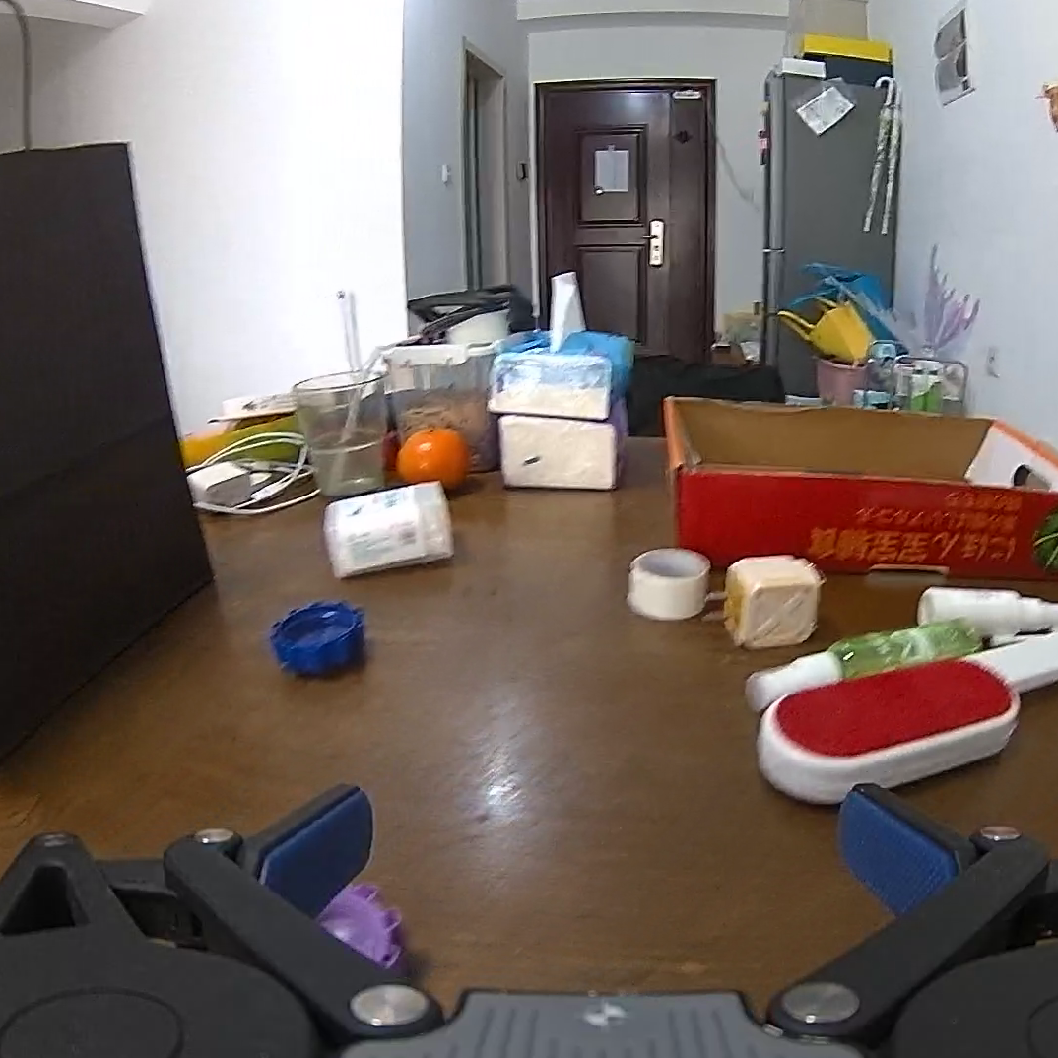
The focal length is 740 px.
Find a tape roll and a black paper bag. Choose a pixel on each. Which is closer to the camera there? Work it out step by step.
Tape roll: at (669, 581), depth ≈ 41.9 cm
Black paper bag: at (12, 528), depth ≈ 29.8 cm
Compare the depths: 29.8 < 41.9
Answer: black paper bag
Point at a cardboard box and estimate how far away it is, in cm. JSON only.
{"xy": [844, 488], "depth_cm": 44.7}
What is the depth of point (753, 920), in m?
0.238
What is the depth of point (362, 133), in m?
2.317
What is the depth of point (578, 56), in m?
3.783
